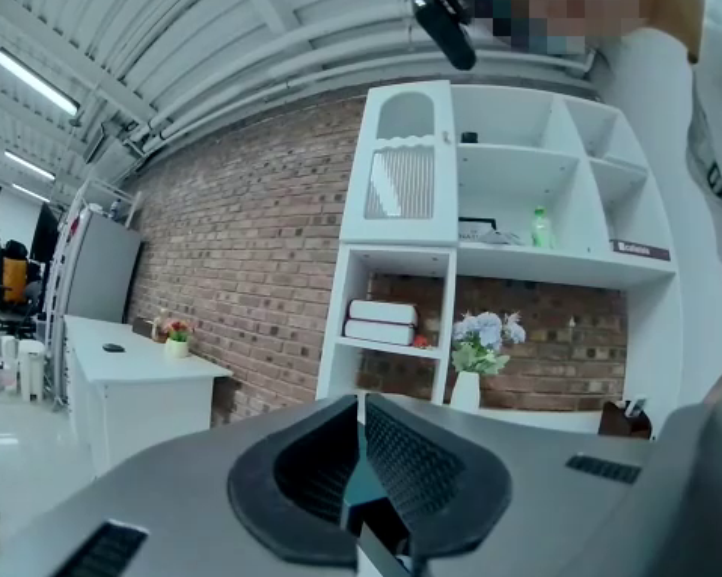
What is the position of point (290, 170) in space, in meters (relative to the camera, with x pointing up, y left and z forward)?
(0.657, 0.395, 1.156)

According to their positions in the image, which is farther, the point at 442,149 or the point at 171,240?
the point at 171,240

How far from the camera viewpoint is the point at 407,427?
74 millimetres

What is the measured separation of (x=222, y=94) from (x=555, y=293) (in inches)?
92.30

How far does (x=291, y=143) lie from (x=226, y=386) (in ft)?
4.63

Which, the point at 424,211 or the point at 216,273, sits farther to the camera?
the point at 216,273

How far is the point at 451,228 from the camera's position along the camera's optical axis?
19.93 inches

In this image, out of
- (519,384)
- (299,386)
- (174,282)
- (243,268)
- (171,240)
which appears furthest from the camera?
(171,240)

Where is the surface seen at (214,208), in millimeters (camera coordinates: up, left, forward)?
(524, 960, 1299)

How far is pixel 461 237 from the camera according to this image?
730 millimetres

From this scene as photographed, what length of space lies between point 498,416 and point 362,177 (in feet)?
2.73

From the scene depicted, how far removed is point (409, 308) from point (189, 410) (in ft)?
3.14

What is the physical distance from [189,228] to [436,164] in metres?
1.63

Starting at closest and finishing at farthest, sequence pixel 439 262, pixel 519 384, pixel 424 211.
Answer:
pixel 424 211
pixel 439 262
pixel 519 384

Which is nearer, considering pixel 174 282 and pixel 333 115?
pixel 333 115

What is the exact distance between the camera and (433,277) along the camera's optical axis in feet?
2.66

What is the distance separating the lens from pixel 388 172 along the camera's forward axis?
1.976 ft

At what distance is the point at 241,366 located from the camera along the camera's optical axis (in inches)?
38.78

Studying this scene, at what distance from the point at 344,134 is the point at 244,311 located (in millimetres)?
1068

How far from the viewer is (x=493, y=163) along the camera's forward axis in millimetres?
594

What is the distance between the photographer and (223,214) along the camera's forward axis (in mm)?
1255

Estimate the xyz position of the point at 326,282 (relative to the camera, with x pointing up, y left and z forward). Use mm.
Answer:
(26, 145, 940)

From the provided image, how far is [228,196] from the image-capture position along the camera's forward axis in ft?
4.21
